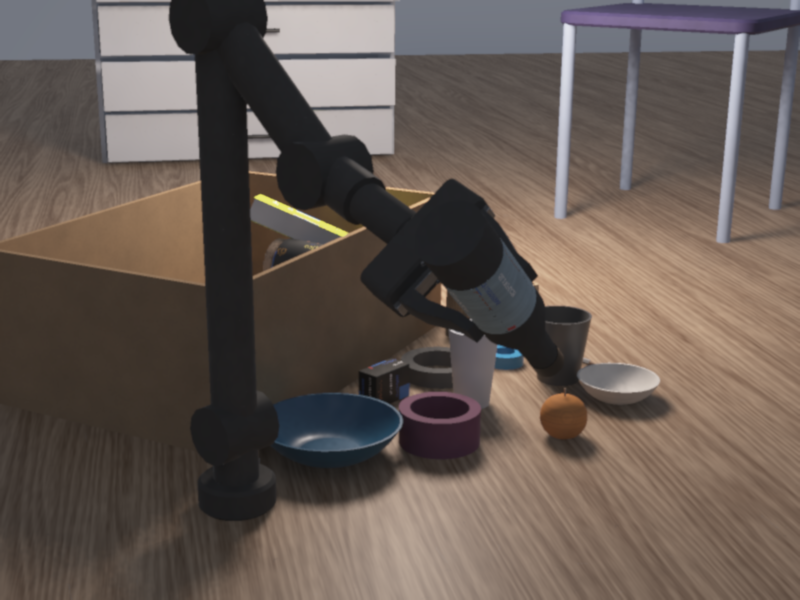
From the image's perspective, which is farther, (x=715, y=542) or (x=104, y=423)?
(x=104, y=423)

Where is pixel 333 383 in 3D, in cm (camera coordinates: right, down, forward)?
(-9.3, 11.7, 164.4)

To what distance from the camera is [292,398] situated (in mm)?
1519

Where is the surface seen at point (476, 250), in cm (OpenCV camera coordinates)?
(5.9, -3.8, 90.0)

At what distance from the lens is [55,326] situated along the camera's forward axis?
1.52m

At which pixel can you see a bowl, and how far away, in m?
(334, 428), 1.517 m

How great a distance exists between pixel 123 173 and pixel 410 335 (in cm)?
152.4

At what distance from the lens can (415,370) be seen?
168.1 centimetres

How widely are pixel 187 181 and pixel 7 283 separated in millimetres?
1515

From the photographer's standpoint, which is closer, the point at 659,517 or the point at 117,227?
the point at 659,517

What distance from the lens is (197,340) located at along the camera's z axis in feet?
4.66

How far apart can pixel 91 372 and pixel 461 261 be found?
76.9 centimetres

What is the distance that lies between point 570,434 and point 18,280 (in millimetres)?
742

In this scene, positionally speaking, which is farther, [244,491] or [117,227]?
[117,227]

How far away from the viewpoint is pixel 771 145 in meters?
3.62

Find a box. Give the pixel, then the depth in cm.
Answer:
(385, 381), 160.1 cm

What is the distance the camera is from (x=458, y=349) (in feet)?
5.18

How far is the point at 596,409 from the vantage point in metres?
1.61

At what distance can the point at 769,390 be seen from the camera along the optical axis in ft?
5.51
